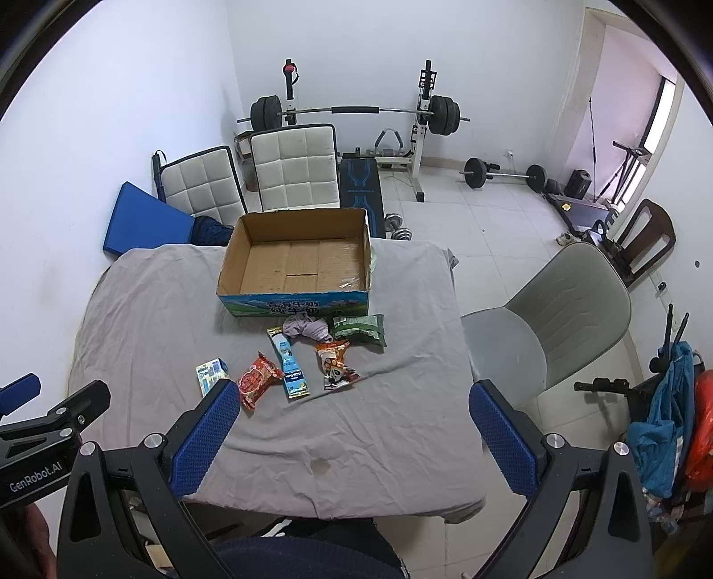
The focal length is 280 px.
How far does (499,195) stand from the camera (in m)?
2.151

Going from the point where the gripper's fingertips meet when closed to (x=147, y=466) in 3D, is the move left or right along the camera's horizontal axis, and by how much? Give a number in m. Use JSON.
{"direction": "left", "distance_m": 0.066}

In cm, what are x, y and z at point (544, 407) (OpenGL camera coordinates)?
(102.8, -57.1, -115.0)

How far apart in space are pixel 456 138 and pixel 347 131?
3.236 ft

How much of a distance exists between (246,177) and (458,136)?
6.305 ft

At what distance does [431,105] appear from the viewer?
5.064 ft

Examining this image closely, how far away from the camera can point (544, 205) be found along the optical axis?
214.0 cm

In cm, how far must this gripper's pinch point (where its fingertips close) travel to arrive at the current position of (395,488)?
43.8

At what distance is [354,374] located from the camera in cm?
53.4

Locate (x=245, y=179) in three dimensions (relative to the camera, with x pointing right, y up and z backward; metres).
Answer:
(-0.950, 1.068, -2.090)

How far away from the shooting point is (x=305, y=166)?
1.163 meters

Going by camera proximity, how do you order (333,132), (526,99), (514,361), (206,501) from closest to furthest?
(206,501) < (514,361) < (333,132) < (526,99)

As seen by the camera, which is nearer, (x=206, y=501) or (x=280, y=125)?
(x=206, y=501)

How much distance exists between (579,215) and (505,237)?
117.7 cm

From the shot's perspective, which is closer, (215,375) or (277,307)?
(215,375)

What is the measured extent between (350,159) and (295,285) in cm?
171.4

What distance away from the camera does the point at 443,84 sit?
63.32 inches

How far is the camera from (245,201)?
2.018 m

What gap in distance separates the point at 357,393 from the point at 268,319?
27.0 centimetres

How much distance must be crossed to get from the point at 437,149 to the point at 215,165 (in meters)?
1.965

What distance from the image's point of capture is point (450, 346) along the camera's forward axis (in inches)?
23.33

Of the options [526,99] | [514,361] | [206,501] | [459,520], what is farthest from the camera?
[526,99]

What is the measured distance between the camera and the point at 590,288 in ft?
2.157

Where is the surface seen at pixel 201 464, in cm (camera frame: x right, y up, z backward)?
(-5.8, -6.1, -7.9)

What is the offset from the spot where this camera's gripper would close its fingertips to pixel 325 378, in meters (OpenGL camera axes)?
(-0.061, -0.120, -0.420)

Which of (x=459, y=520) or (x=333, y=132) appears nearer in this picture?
(x=459, y=520)

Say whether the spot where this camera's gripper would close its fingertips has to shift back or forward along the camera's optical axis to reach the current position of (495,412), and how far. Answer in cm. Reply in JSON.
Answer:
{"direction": "back", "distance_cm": 3.7}
